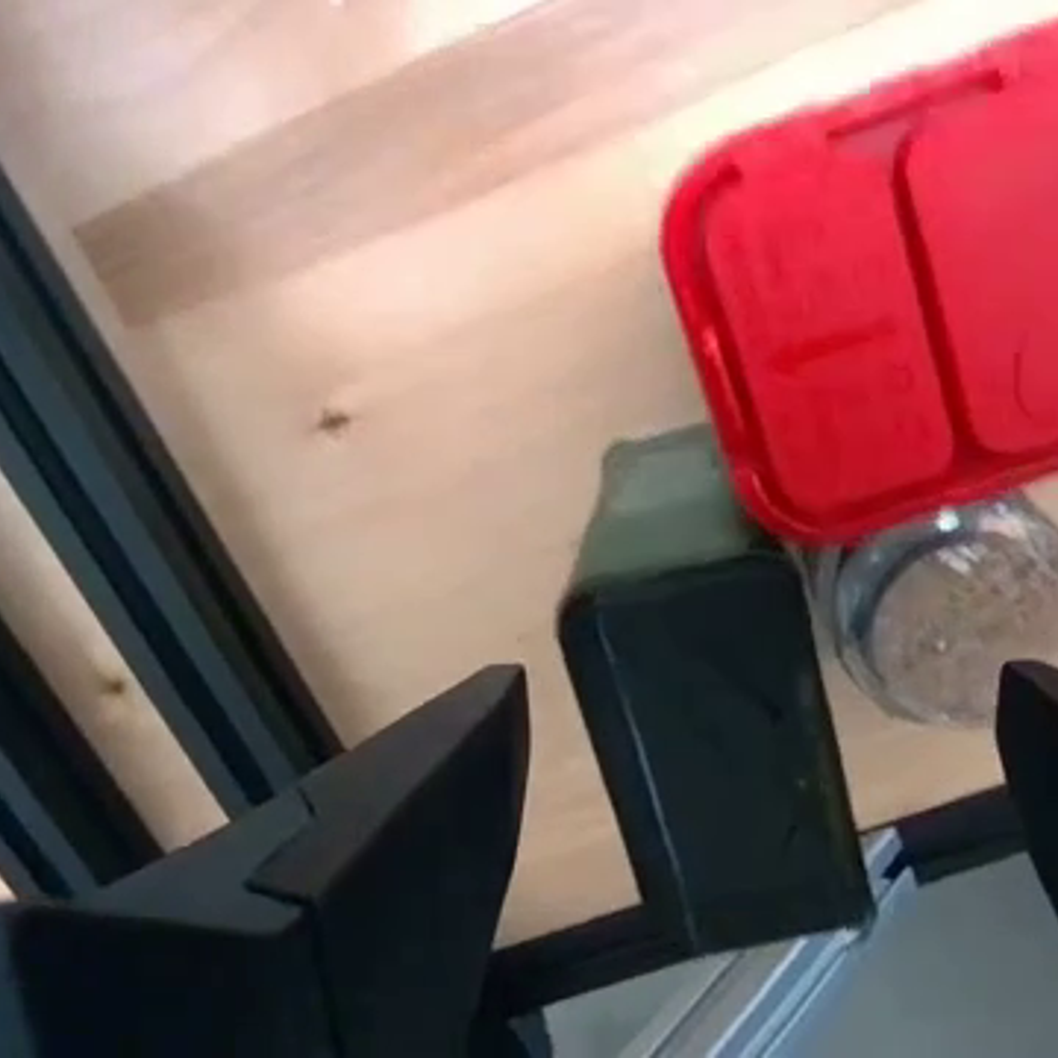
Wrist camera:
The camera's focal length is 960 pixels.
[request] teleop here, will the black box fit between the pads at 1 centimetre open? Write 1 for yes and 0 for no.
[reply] 0
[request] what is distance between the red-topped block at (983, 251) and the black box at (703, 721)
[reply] about 6.7 centimetres
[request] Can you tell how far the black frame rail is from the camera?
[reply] about 18.2 centimetres
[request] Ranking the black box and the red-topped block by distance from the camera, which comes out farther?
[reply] the black box
